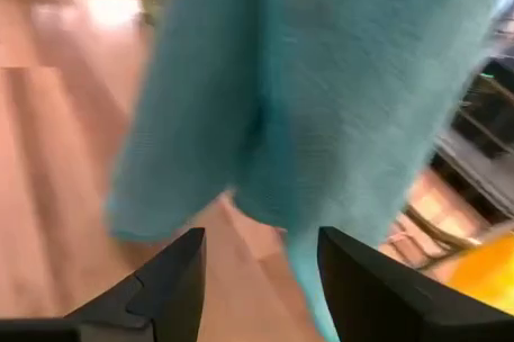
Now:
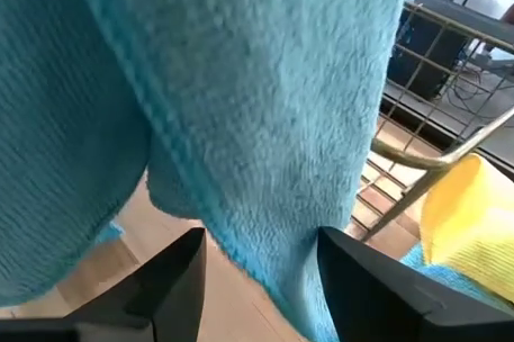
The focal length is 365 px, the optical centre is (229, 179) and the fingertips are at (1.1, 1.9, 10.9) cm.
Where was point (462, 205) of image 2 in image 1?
[489, 279]
